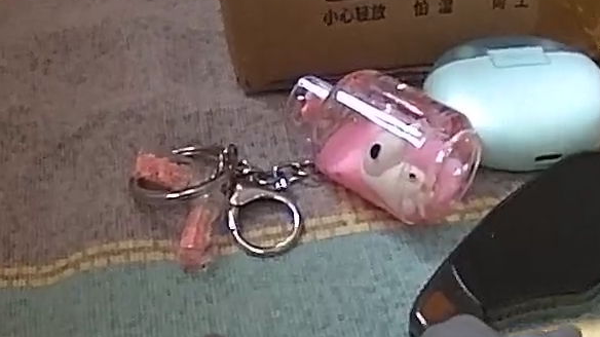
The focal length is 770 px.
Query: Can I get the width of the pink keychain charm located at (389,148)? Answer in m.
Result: 0.033 m
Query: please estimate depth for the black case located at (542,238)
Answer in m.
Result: 0.196 m
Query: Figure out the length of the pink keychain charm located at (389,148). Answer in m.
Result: 0.057 m
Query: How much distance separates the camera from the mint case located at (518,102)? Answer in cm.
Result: 21.6 cm
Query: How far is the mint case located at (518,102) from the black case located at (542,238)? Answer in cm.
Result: 4.5 cm
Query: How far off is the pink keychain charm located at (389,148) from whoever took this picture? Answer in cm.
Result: 19.6 cm
